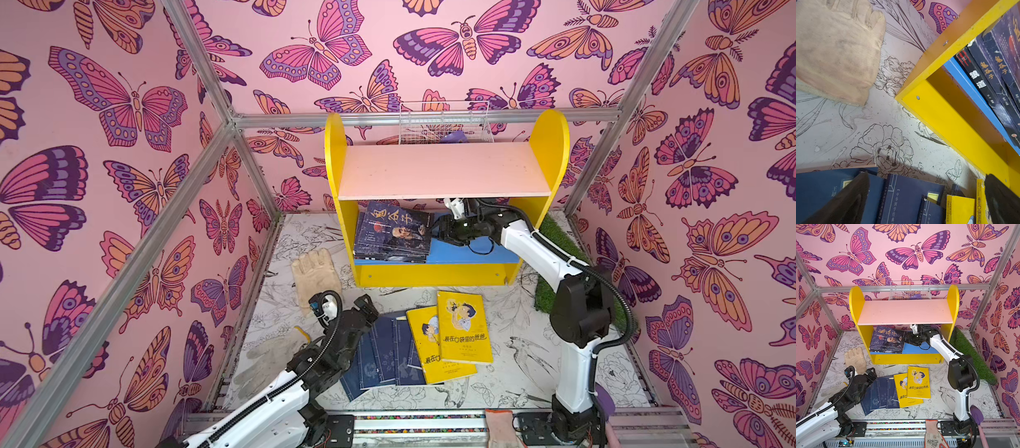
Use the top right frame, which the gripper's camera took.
(1) For alignment with the navy books at pixel x=907, y=198, what lateral step should the arm take?
a. right: 1.0 inches b. left: 1.0 inches
Solution: b.
(2) in gripper-cam coordinates, is the navy books at pixel x=907, y=198 an up move or a down move?
a. down b. up
Solution: a.
(3) How far is the navy books at pixel x=907, y=198 from where the picture was taken?
a. 11.9 inches b. 7.3 inches
Solution: b.
